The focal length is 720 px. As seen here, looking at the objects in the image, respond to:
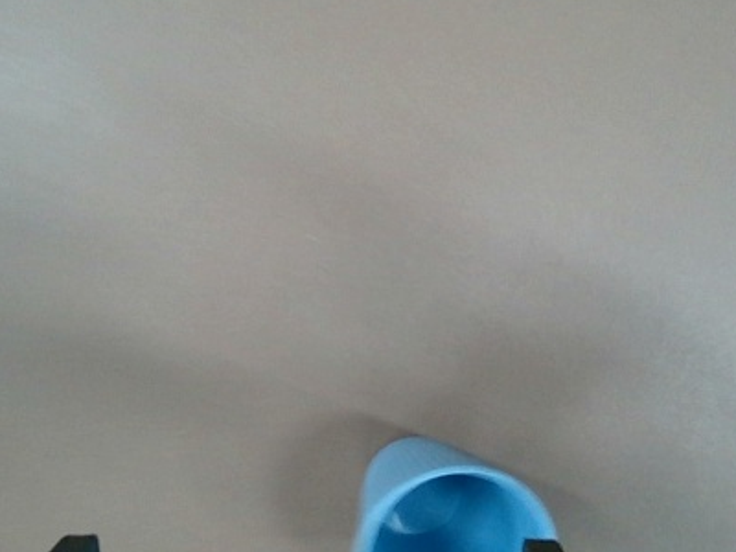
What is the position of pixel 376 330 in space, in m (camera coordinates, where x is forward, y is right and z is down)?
(0.382, 0.004, 0.029)

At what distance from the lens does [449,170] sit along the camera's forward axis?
0.39m

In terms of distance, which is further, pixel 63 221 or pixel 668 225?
pixel 668 225

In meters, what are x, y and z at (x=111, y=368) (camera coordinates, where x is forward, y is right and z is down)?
(0.369, -0.135, 0.049)

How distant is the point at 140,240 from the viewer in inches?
14.59

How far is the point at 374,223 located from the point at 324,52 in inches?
3.66

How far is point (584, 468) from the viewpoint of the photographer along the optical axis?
39.2 centimetres

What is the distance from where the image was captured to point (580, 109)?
0.39 metres

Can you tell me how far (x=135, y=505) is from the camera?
0.37 metres

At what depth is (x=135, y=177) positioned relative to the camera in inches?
14.57

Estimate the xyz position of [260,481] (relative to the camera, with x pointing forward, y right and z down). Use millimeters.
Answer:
(376, -58, 110)

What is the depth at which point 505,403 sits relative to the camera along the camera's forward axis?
0.39 m

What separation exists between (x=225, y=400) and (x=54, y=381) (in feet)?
0.29

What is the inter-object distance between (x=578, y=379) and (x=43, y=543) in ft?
0.99

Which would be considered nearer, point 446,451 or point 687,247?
point 446,451

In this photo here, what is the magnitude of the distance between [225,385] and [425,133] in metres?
0.17

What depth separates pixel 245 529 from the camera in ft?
1.23

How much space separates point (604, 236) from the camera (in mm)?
392

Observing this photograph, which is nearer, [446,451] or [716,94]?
[446,451]

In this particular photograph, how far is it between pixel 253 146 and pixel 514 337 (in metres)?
0.17

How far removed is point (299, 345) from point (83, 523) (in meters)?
0.15
